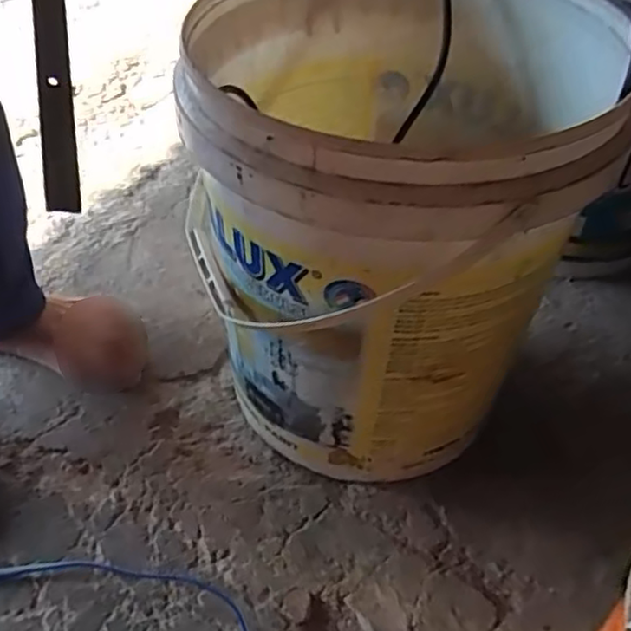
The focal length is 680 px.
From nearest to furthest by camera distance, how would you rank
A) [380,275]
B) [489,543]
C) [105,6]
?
[380,275]
[489,543]
[105,6]

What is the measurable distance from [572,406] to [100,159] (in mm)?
744

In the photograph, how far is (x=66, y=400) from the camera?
0.679 meters

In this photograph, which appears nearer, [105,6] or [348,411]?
[348,411]

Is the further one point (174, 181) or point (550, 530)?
point (174, 181)

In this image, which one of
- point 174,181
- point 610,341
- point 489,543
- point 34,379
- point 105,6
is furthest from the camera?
point 105,6

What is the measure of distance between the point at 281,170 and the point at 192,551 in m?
0.351

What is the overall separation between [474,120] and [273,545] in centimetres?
42.0

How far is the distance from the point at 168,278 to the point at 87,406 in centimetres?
19.3

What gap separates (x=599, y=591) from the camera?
572 mm

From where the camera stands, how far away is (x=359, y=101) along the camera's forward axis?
65.1 centimetres

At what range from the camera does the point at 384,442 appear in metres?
0.576

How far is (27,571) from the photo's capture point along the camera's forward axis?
1.861 ft

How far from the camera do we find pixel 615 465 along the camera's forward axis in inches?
26.66

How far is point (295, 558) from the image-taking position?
22.74 inches

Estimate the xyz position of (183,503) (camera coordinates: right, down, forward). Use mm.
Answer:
(-118, 167, 607)

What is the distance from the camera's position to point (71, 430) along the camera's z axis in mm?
659

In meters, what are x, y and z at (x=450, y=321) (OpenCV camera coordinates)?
(0.090, 0.004, 0.470)

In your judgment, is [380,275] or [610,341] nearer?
[380,275]

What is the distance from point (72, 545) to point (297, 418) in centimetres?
22.6

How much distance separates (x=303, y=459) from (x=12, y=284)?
0.329 meters

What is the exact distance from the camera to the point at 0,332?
0.661 m

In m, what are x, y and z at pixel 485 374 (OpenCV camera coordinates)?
(0.132, 0.046, 0.544)
